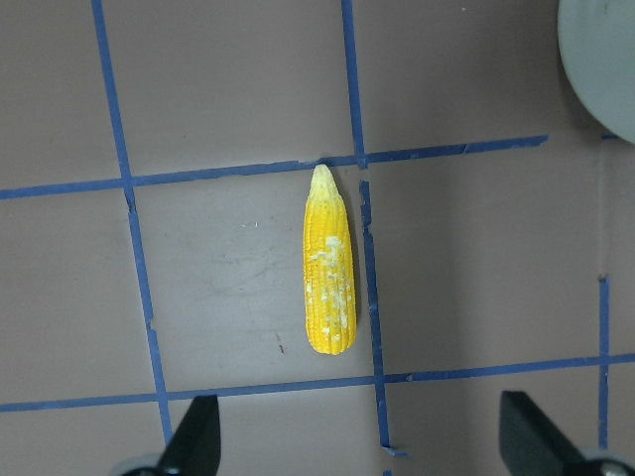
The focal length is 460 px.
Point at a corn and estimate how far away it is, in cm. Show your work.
Location: (329, 282)
Opposite edges: (323, 164), (332, 354)
Size in the image = sqrt((332 - 323)^2 + (354 - 164)^2) = 190 px
Real size: about 17.9 cm
Distance = focal length * real size / size in the image = 460 * 17.9 / 190 = 43.3 cm
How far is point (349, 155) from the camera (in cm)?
45.3
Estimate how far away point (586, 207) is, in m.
0.456
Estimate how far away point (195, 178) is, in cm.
46.0
